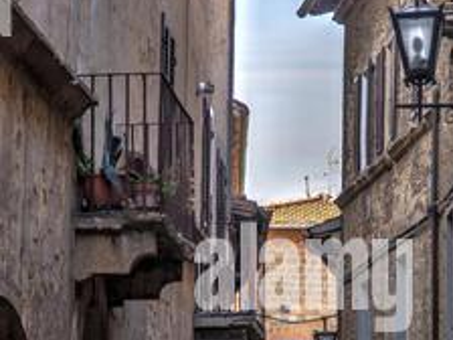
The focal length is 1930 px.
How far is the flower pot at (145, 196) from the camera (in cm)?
1353.9
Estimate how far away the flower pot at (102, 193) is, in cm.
1297.7
